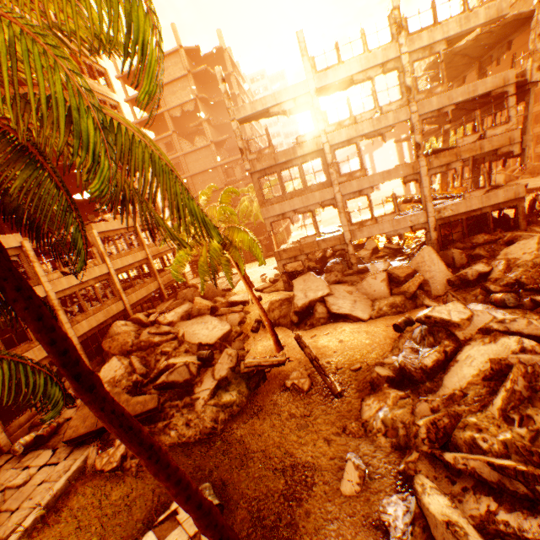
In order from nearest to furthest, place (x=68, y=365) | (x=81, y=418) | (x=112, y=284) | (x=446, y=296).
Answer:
(x=68, y=365)
(x=81, y=418)
(x=446, y=296)
(x=112, y=284)

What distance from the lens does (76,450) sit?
1073 centimetres

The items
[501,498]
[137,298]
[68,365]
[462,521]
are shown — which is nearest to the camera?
[68,365]

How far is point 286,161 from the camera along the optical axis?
16984mm

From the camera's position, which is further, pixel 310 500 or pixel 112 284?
pixel 112 284

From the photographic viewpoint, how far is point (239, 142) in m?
16.9

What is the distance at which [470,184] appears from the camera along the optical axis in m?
20.3

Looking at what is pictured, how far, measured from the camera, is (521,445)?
538cm

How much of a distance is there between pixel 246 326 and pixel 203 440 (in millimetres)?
8834

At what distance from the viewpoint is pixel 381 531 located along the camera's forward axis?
5859 mm

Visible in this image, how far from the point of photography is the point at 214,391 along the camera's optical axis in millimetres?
12164

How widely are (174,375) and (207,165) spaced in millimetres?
34536

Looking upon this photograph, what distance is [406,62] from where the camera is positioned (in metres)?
14.6

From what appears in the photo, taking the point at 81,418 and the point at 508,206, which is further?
the point at 508,206

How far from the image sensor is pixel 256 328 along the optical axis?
17828 mm

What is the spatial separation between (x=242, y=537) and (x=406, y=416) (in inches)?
212

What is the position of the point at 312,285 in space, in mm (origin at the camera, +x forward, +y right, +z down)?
(16797, 2651, 971)

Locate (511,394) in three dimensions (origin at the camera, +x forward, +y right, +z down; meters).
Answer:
(6.18, 5.53, 2.85)

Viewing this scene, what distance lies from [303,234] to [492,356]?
180ft

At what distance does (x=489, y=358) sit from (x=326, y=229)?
66.3 metres

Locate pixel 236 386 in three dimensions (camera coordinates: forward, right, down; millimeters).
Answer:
(12352, -1525, 5346)

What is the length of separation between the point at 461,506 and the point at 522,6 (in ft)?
118

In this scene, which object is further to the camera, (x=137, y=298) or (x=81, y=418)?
(x=137, y=298)
